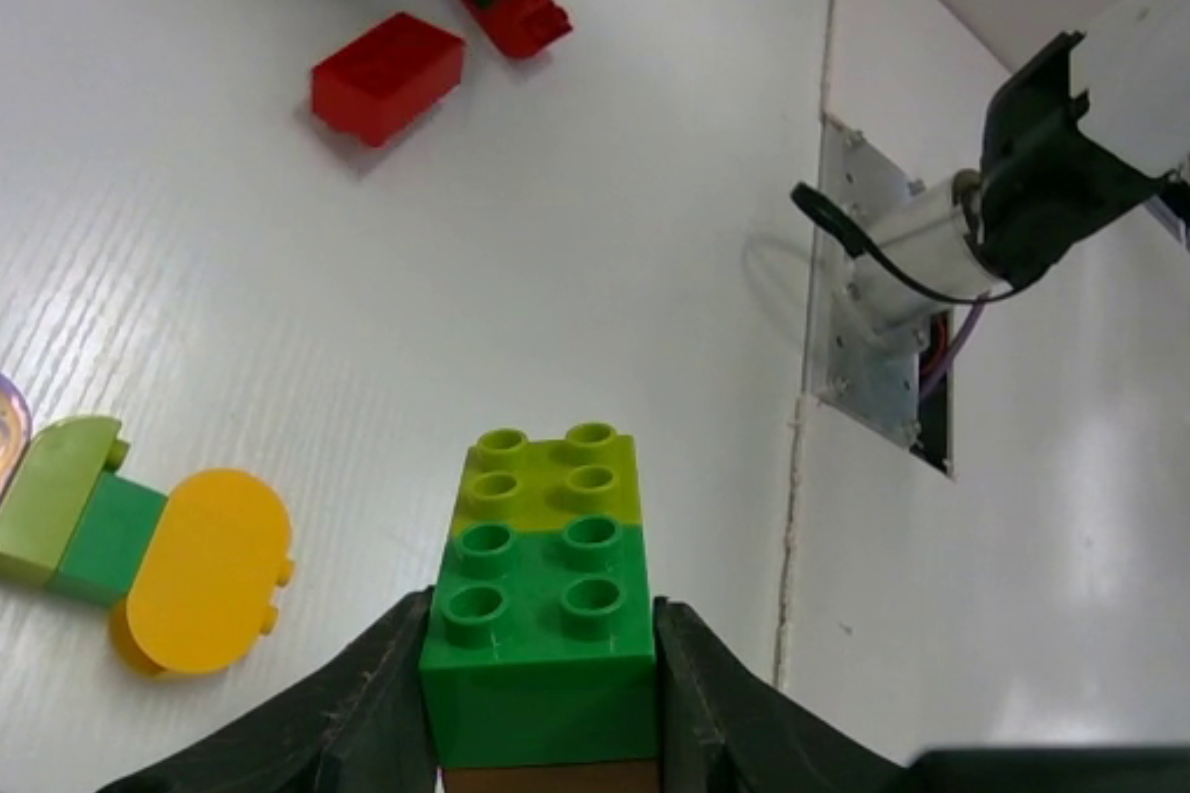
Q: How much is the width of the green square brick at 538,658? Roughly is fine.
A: 31 mm
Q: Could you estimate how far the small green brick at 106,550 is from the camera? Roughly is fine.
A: 255 mm
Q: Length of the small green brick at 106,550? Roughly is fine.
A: 36 mm
